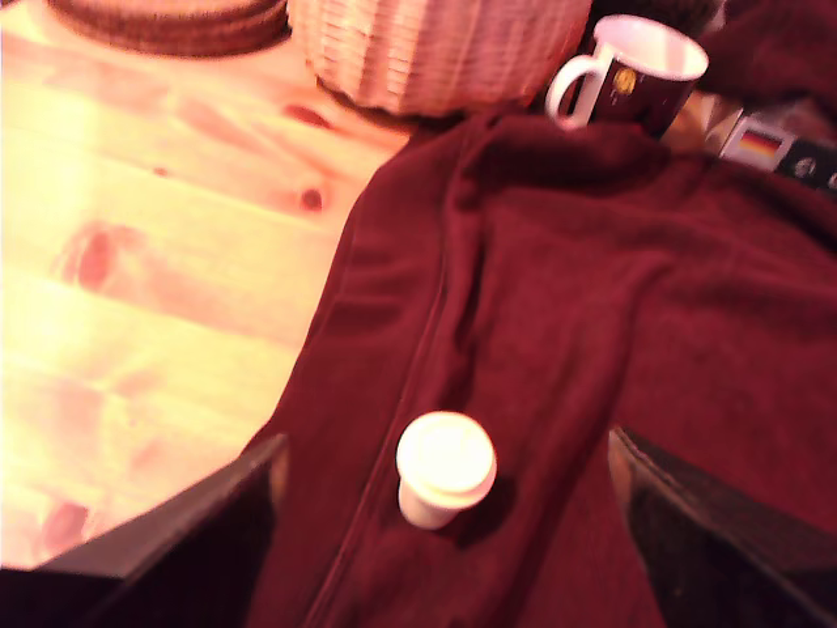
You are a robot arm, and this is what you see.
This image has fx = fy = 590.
Q1. For the coffee capsule seen at (442, 467), is its width over 0.7 inches? (yes/no)
A1. yes

Q2. Please identify which of the coffee capsule seen at (442, 467) and the dark mug seen at (633, 75) is nearest the camera.
A2. the coffee capsule

Q3. Need depth of the coarse woven wicker basket seen at (437, 50) from the camera. Use inches. Roughly is fine.
A3. ~15 inches

